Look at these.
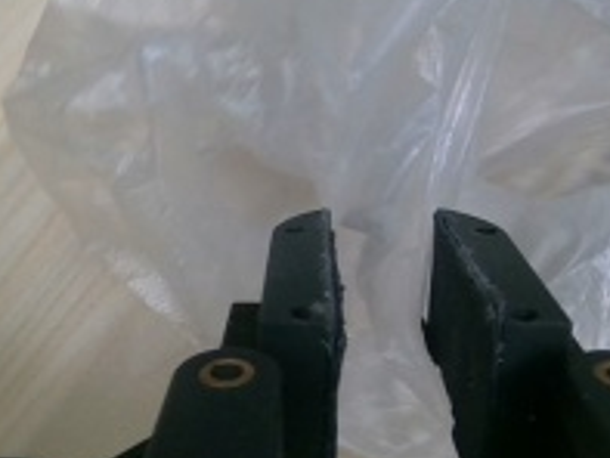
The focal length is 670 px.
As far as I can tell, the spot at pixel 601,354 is 7.4 cm from the camera.
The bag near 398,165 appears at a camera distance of 15.9 cm.
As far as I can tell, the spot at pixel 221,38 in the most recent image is 17.1 cm from the camera.
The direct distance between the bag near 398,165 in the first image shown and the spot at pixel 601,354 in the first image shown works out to 9.0 cm.
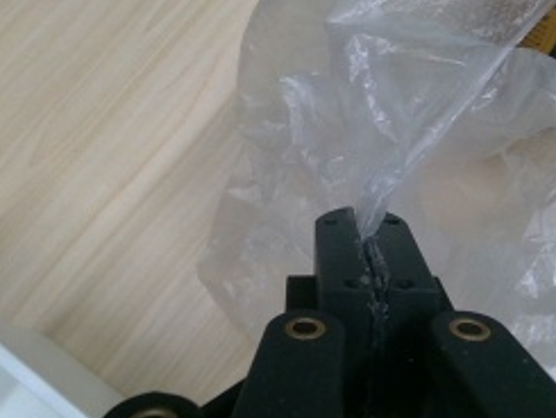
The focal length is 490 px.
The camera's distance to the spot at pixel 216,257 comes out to 23.6 cm.
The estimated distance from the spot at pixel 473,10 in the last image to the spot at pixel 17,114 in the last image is 24.9 cm.
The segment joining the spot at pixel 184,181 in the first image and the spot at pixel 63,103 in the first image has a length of 3.9 cm.
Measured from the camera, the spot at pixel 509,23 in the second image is 12.9 cm away.
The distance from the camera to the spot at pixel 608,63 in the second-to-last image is 16.1 cm.
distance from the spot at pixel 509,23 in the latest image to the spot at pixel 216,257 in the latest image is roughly 15.8 cm
